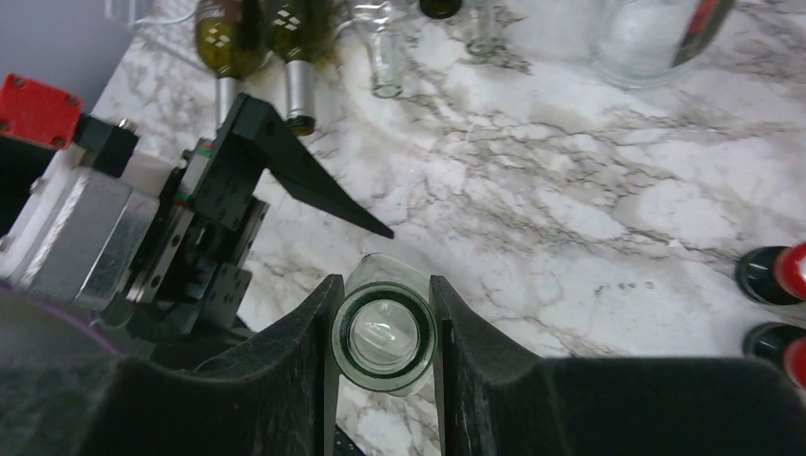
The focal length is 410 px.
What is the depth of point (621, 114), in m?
0.340
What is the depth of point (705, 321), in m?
0.300
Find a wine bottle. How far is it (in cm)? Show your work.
Pixel: (230, 30)
Opposite edges: (204, 63), (264, 58)
Size in the image = sqrt((264 - 204)**2 + (63 - 58)**2) = 60 px
True size ~ 6.3 cm
Depth = focal length * true size / size in the image = 410 * 6.3 / 60 = 43.0 cm
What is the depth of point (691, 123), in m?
0.320
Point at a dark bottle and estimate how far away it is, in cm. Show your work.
Pixel: (771, 270)
Opposite edges: (770, 247), (770, 304)
Size in the image = 304 - 247 = 57 px
True size ~ 3.8 cm
Depth = focal length * true size / size in the image = 410 * 3.8 / 57 = 27.3 cm
